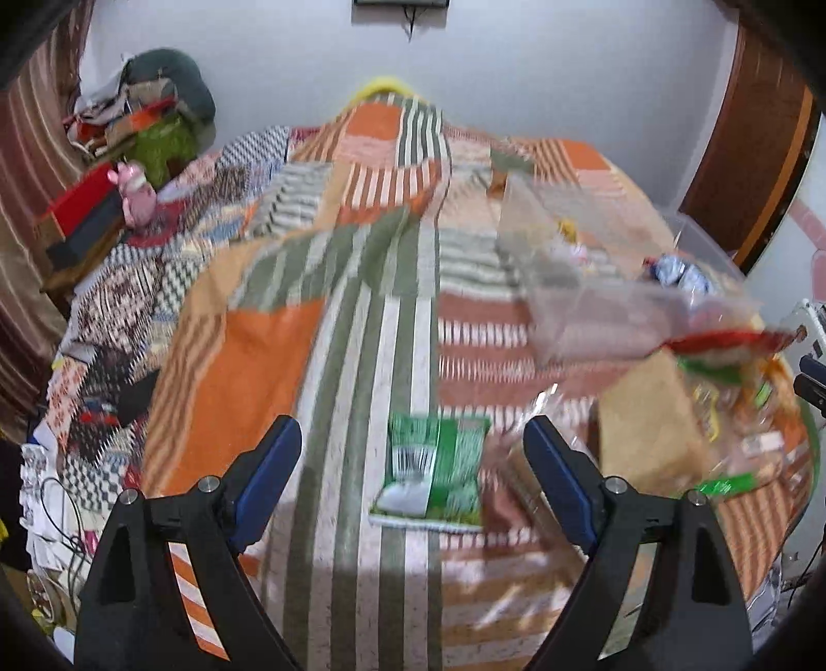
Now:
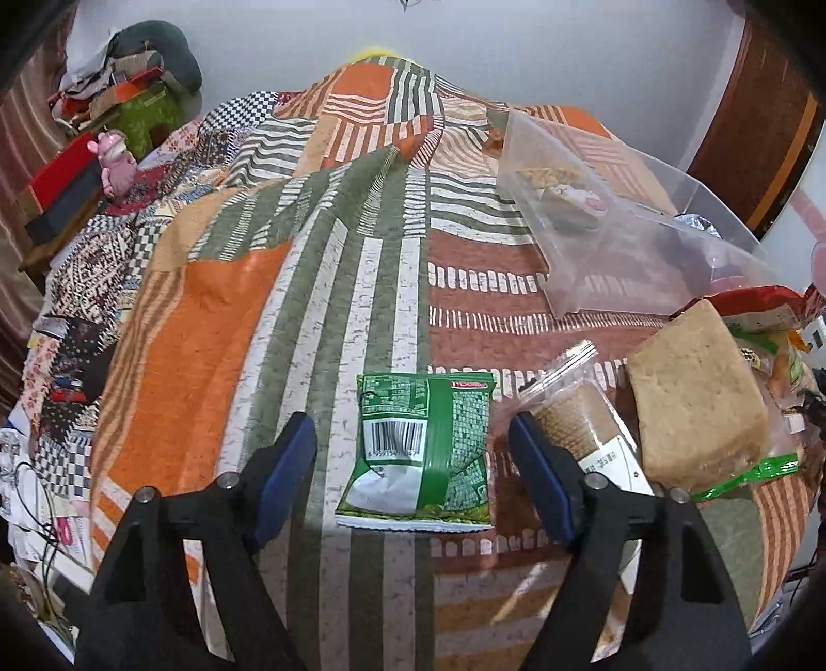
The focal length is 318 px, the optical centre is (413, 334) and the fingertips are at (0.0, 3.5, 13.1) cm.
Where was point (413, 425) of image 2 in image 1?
[426, 452]
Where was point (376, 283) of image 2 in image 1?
[396, 340]
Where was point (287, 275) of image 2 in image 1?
[325, 335]
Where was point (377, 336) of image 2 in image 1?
[399, 384]
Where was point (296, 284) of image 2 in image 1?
[334, 343]
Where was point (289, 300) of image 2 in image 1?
[330, 356]
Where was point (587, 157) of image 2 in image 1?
[586, 194]
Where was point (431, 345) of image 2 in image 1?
[440, 390]
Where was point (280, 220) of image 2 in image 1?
[311, 278]
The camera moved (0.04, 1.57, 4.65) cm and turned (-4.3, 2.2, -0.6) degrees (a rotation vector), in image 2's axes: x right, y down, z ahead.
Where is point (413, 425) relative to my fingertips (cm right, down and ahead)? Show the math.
Match in image 1: (426, 452)
Lens distortion: small
Corrected for the turn = (426, 452) rotated by (4.3, -2.2, 0.6) degrees = (413, 426)
Disparity in y = 426 - 425 = 1 px, too small to triangulate
Estimated depth ~ 10.4 cm
Right of the camera = (x - centre x) * depth / focal length = (413 - 413) * 10.4 / 318 = 0.0 cm
Down from the camera = (y - centre y) * depth / focal length = (425 - 334) * 10.4 / 318 = 3.0 cm
Offset = (right, down, depth) - fingertips = (0.0, 3.0, 10.4) - (0.0, 3.5, 13.1) = (0.0, -0.5, -2.7) cm
Between the fingers? maybe
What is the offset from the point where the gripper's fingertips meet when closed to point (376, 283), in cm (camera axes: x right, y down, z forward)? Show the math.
Match in image 1: (396, 340)
Lens distortion: small
Corrected for the turn = (396, 340) rotated by (4.3, -2.2, 0.6) degrees = (384, 316)
Disparity in y = 316 - 283 = 33 px
Pixels from centre = 316 - 334 = -18 px
Depth = (focal length * move down - pixels from centre * move ahead) / disparity = (318 * 1.57 - (-18) * 4.65) / 33 = (499.26 - (-83.7)) / 33 = 582.96 / 33 = 17.7 cm
Right of the camera = (x - centre x) * depth / focal length = (376 - 413) * 17.7 / 318 = -2.1 cm
Down from the camera = (y - centre y) * depth / focal length = (283 - 334) * 17.7 / 318 = -2.8 cm
Offset = (right, down, depth) - fingertips = (-2.1, -2.8, 17.7) - (0.0, 3.5, 13.1) = (-2.1, -6.3, 4.6) cm
Between the fingers? no
